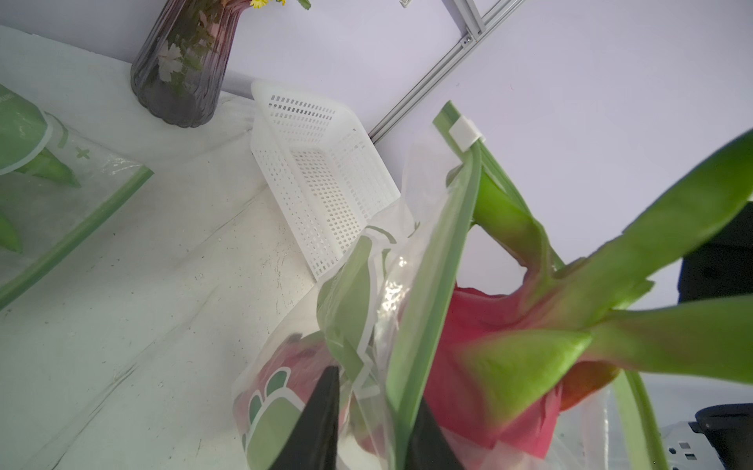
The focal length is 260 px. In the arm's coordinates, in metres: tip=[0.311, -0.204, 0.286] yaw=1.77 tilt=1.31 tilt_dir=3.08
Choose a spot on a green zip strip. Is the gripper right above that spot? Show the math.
Green zip strip: at (100, 211)
Where the gripper would land: (371, 381)
Error right in the image ~ -0.143 m
Error up in the image ~ 0.164 m
Image right, in the arm's axes = (cos(yaw), sin(yaw)) = (cos(1.77), sin(1.77)) = (-0.198, 0.980)
Image up, in the arm's axes = (-sin(yaw), cos(yaw)) = (-0.980, -0.198)
Move = error right * image right + error up * image up = -0.143 * (-0.198, 0.980) + 0.164 * (-0.980, -0.198) = (-0.132, -0.173) m
Target = tip + move = (0.311, -0.204) + (-0.132, -0.173) = (0.179, -0.377) m
Length of the move = sqrt((-0.132)**2 + (-0.173)**2) = 0.218 m
Lined up (within 0.02 m)? 0.218 >= 0.02, so no
